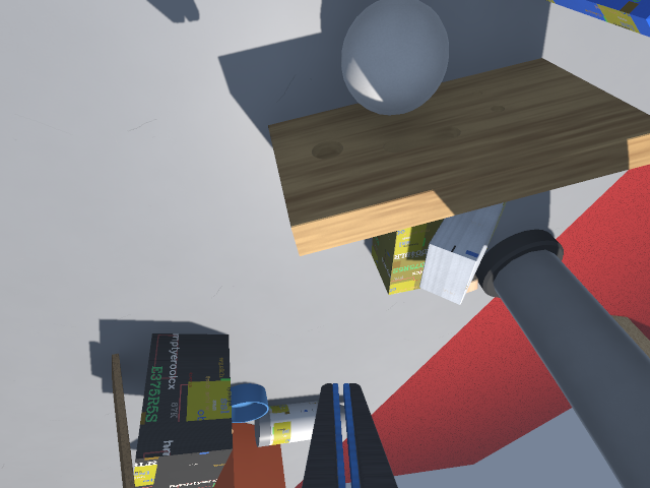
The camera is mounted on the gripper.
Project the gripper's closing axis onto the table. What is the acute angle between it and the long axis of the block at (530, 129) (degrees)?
around 10°
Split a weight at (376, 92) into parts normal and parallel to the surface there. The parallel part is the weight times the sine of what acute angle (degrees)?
around 39°
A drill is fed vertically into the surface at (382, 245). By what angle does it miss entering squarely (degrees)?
around 90°
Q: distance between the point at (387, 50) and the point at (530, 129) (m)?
around 0.09 m
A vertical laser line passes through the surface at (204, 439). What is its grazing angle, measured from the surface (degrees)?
around 0°
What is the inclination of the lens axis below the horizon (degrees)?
around 44°
